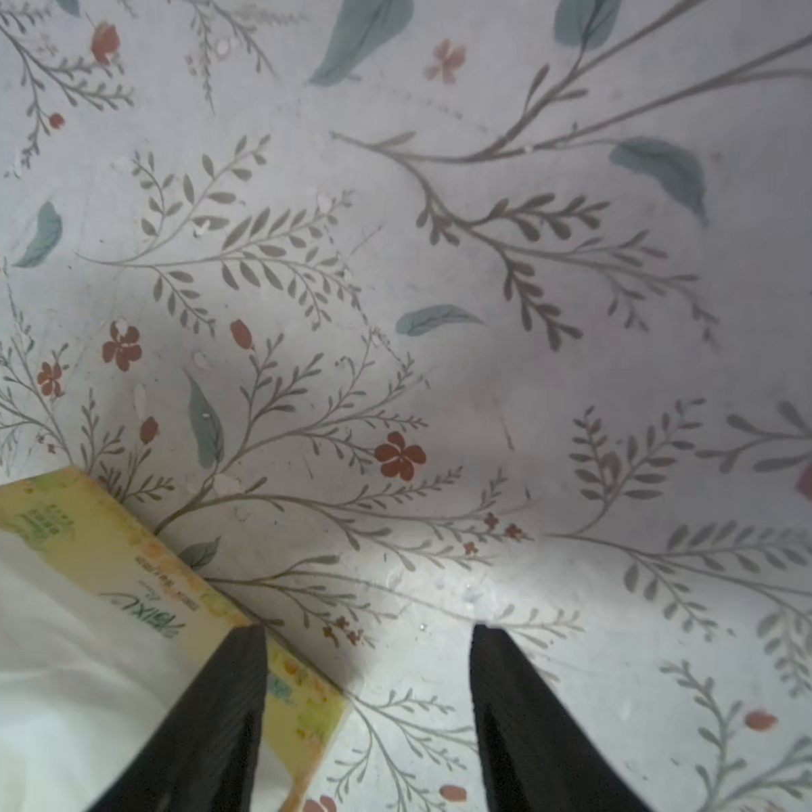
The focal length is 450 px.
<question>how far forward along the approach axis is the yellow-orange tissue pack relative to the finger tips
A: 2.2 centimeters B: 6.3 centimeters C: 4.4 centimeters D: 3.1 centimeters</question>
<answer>C</answer>
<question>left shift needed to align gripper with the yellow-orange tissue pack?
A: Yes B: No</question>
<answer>A</answer>
